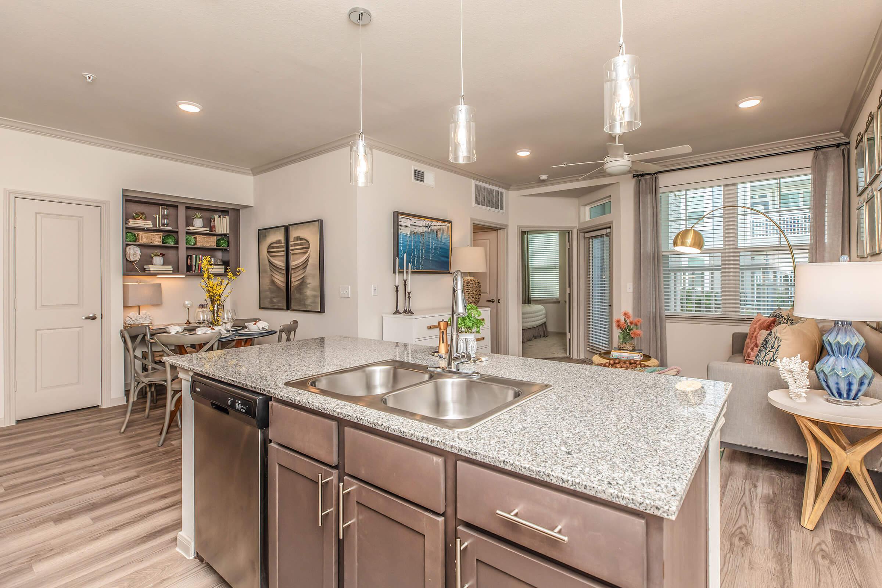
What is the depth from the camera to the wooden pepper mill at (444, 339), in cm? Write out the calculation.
Edge pixels: (443, 320), (443, 353)
Actual span parallel to the image plane ≈ 14.9 cm
Span in pixels = 353 - 320 = 33 px
Focal length ≈ 430 px
Distance = focal length × actual span / span in pixels = 430 × 14.9 / 33 = 194.2 cm
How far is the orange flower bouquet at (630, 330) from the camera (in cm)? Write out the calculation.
Edge pixels: (627, 311), (627, 350)
Actual span parallel to the image plane ≈ 35.1 cm
Span in pixels = 350 - 311 = 39 px
Distance = focal length × actual span / span in pixels = 430 × 35.1 / 39 = 387.0 cm
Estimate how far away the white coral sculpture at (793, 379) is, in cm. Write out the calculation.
Edge pixels: (784, 357), (804, 402)
Actual span parallel to the image plane ≈ 25.5 cm
Span in pixels = √((804 - 784)² + (402 - 357)²) = 49 px
Distance = focal length × actual span / span in pixels = 430 × 25.5 / 49 = 223.8 cm
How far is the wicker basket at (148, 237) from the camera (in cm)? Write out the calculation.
Edge pixels: (137, 237), (162, 238)
Actual span parallel to the image plane ≈ 26.5 cm
Span in pixels = √((162 - 137)² + (238 - 237)²) = 25 px
Distance = focal length × actual span / span in pixels = 430 × 26.5 / 25 = 455.8 cm
